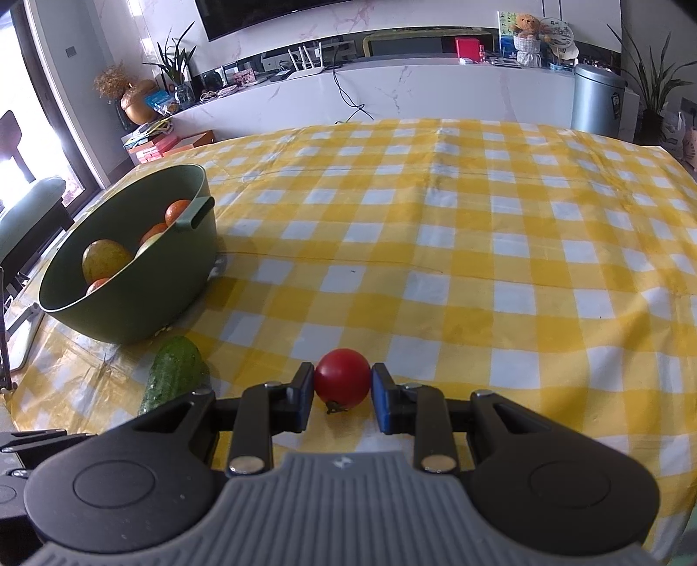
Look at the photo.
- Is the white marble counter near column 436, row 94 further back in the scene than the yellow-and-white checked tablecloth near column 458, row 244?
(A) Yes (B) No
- (A) Yes
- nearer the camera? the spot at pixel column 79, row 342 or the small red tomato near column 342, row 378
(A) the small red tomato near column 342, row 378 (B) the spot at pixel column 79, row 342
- (A) the small red tomato near column 342, row 378
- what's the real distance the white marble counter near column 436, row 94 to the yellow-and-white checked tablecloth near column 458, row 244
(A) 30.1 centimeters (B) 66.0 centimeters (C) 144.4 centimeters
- (C) 144.4 centimeters
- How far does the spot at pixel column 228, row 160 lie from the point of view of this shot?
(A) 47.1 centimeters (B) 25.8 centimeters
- (A) 47.1 centimeters
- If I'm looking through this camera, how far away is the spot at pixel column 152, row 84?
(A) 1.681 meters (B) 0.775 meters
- (A) 1.681 meters
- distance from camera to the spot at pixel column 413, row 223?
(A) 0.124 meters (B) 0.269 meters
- (B) 0.269 meters
